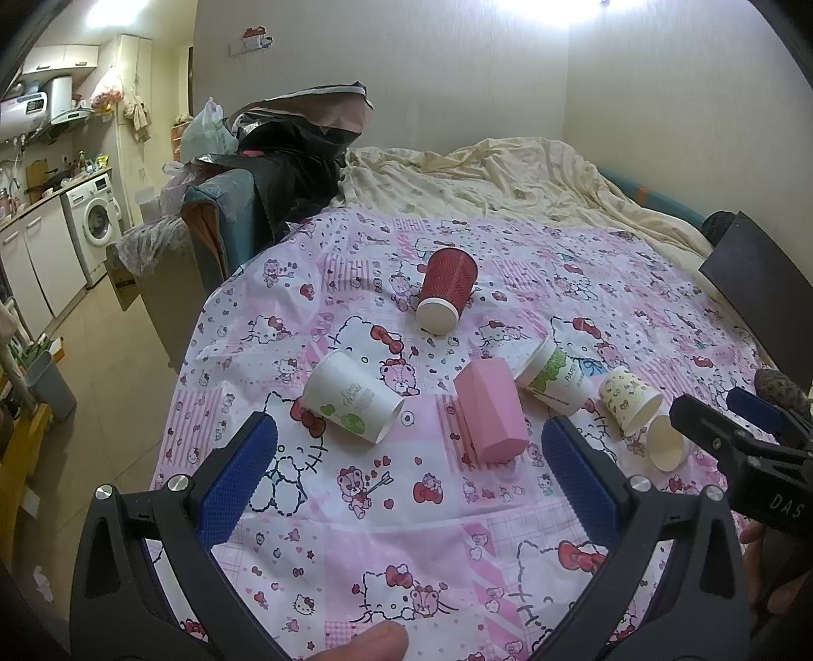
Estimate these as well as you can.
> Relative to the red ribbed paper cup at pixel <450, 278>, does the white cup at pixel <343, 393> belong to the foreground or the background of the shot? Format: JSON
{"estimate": "the foreground"}
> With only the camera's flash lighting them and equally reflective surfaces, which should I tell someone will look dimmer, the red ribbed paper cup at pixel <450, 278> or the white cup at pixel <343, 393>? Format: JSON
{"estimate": "the red ribbed paper cup"}
